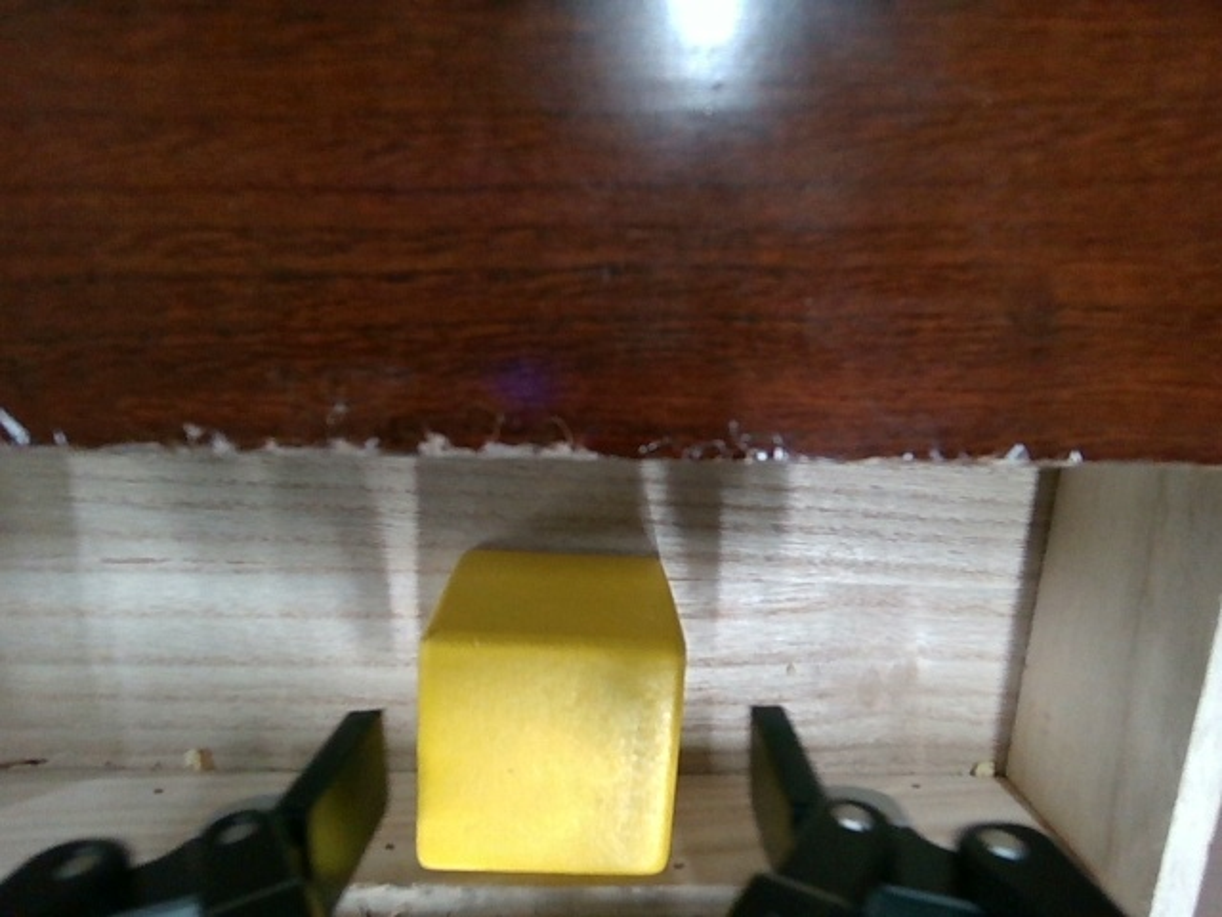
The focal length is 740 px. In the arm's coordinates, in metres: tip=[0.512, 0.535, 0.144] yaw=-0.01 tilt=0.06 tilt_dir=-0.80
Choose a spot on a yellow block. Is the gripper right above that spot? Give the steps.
Yellow block: at (548, 650)
Spot straight below the gripper: (567, 730)
Offset right in the picture ≈ -0.002 m
Offset up in the picture ≈ 0.029 m
Picture right, in the arm's axes = (cos(yaw), sin(yaw)) = (cos(-0.01), sin(-0.01)) = (1.000, -0.010)
Picture up, in the arm's axes = (-sin(yaw), cos(yaw)) = (0.010, 1.000)
Move = offset right × picture right + offset up × picture up = -0.002 × (1.000, -0.010) + 0.029 × (0.010, 1.000) = (-0.002, 0.029) m
New position = tip + move = (0.512, 0.535) + (-0.002, 0.029) = (0.510, 0.564) m
Length of the move = √((-0.002)² + 0.029²) = 0.029 m
Lined up (within 0.02 m)? 0.029 ≥ 0.02, so no
